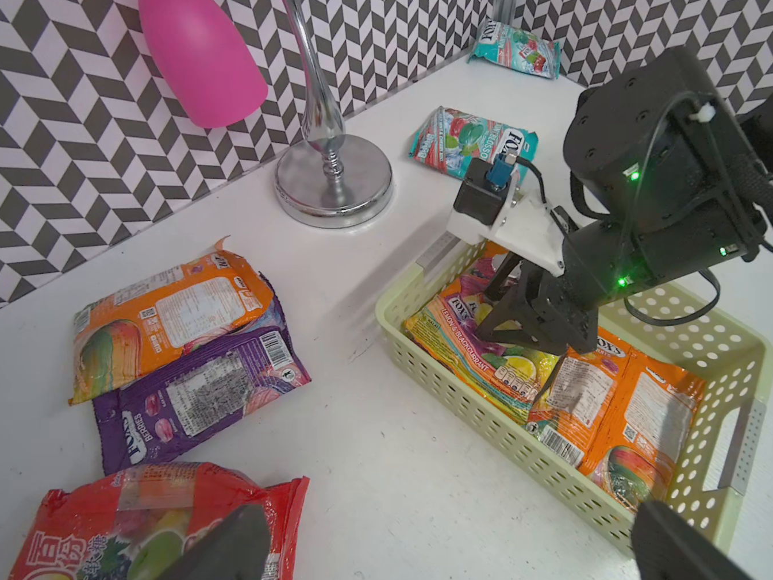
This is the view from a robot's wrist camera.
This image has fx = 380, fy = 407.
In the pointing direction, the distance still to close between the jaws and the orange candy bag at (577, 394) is 217 millimeters.
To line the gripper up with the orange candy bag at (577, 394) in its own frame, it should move 136 millimeters to the right and 152 millimeters down.
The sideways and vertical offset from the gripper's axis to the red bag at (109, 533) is 211 millimeters to the left and 158 millimeters down.
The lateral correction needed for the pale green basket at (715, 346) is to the right.
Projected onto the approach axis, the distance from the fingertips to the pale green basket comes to 238 millimeters.
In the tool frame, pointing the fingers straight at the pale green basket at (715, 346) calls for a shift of 266 millimeters to the right and 116 millimeters down.
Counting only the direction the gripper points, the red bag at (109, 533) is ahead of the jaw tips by 96 millimeters.
